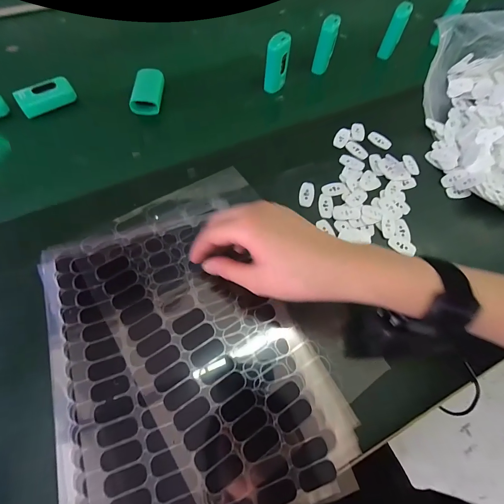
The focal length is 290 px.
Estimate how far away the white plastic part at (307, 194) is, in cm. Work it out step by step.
Opposite edges: (308, 182), (304, 207)
Real size ≈ 3.0 cm
Size in pixels = sqrt((308 - 304)^2 + (207 - 182)^2) = 25 px
Depth = focal length * real size / size in pixels = 290 * 3.0 / 25 = 34.8 cm
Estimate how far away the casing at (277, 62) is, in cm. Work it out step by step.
Opposite edges: (281, 31), (271, 94)
Real size ≈ 8.7 cm
Size in pixels = sqrt((281 - 271)^2 + (94 - 31)^2) = 64 px
Depth = focal length * real size / size in pixels = 290 * 8.7 / 64 = 39.4 cm
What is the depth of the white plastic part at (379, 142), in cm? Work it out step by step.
Opposite edges: (368, 134), (390, 147)
Real size ≈ 3.3 cm
Size in pixels = sqrt((390 - 368)^2 + (147 - 134)^2) = 26 px
Depth = focal length * real size / size in pixels = 290 * 3.3 / 26 = 36.8 cm
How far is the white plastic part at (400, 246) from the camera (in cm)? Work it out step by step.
Opposite edges: (388, 239), (415, 253)
Real size ≈ 3.4 cm
Size in pixels = sqrt((415 - 388)^2 + (253 - 239)^2) = 30 px
Depth = focal length * real size / size in pixels = 290 * 3.4 / 30 = 32.9 cm
